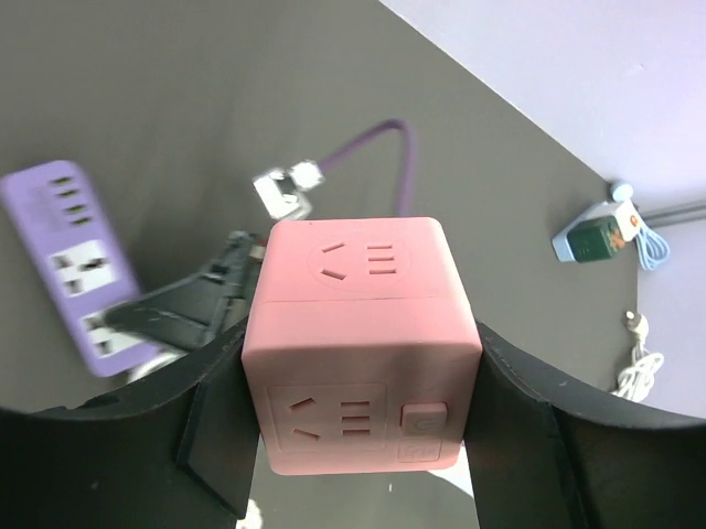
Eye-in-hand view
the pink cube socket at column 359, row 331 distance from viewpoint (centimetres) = 10.4
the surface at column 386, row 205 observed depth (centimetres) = 52.9
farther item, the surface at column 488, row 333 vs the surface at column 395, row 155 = surface at column 395, row 155
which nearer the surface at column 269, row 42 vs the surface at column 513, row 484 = surface at column 513, row 484
